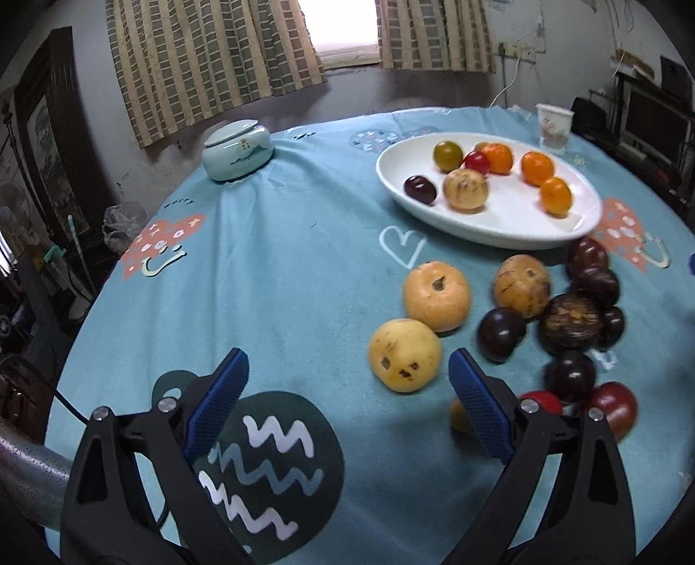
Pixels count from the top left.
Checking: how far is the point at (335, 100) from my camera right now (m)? ~0.900 meters
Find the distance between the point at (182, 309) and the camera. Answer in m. ~0.204 meters
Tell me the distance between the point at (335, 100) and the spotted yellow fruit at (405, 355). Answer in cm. ~107.4 centimeters
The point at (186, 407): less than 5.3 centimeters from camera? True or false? False
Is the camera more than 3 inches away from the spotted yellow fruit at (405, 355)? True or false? True
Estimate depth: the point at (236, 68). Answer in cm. ~68.7 centimeters
